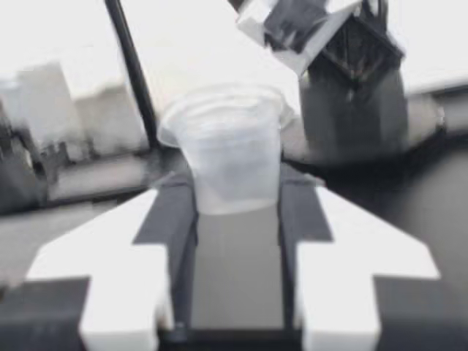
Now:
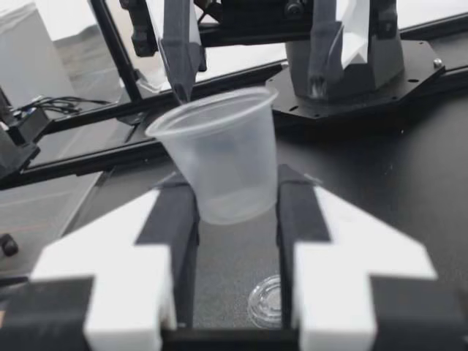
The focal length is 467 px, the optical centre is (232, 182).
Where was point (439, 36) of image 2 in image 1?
[442, 103]
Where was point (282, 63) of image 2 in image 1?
[296, 118]
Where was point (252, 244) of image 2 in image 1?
[262, 269]
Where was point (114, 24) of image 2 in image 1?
[141, 76]
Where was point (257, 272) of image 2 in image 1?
[266, 293]
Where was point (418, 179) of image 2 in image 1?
[421, 218]
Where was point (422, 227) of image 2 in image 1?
hidden
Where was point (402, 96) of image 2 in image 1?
[407, 147]
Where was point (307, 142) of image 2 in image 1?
hidden
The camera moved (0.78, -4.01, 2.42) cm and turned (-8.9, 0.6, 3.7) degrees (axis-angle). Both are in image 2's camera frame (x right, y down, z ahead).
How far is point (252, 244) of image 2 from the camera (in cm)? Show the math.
Same point in image 1: (262, 269)
Lens distortion: small
With the camera's turn undone = (262, 269) rotated by (8.9, -0.6, -3.7) degrees = (260, 194)
Parallax in y = 194 - 244 = -50 px
Pixels from centre = 194 - 182 = 12 px
Depth = (focal length × move down - pixels from centre × move ahead) / parallax = (467 × (-4.01) - 12 × 2.42) / (-50) = (-1872.67 - 29.04) / (-50) = -1901.71 / (-50) = 38.0 cm
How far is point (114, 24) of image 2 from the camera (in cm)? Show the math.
Same point in image 1: (141, 76)
Lens distortion: small
With the camera's turn undone = (141, 76) rotated by (8.9, -0.6, -3.7) degrees = (122, 3)
Parallax in y = 3 - 24 = -21 px
Pixels from centre = 3 - 182 = -179 px
Depth = (focal length × move down - pixels from centre × move ahead) / parallax = (467 × (-4.01) - (-179) × 2.42) / (-21) = (-1872.67 - (-433.18)) / (-21) = -1439.49 / (-21) = 68.5 cm
